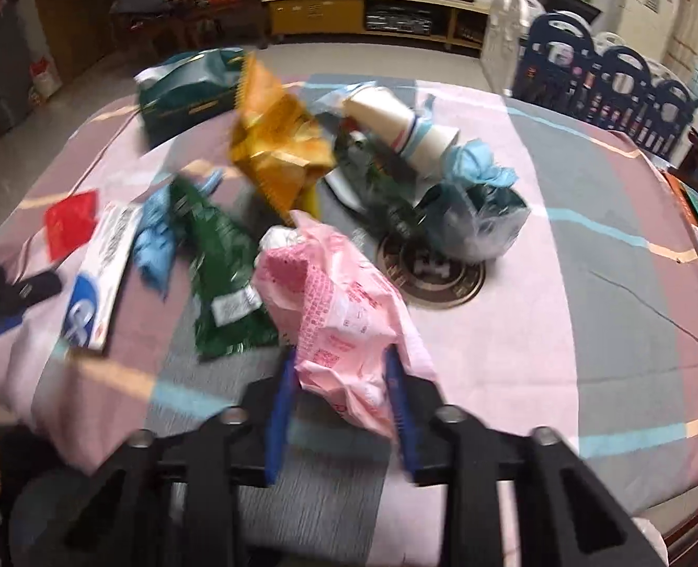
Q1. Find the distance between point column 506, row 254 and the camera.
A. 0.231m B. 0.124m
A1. A

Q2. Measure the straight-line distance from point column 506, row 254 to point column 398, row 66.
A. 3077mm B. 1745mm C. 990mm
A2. B

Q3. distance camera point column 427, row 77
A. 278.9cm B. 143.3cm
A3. B

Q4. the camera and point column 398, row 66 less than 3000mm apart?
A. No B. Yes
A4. B

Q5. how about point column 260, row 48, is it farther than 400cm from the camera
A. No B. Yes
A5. A

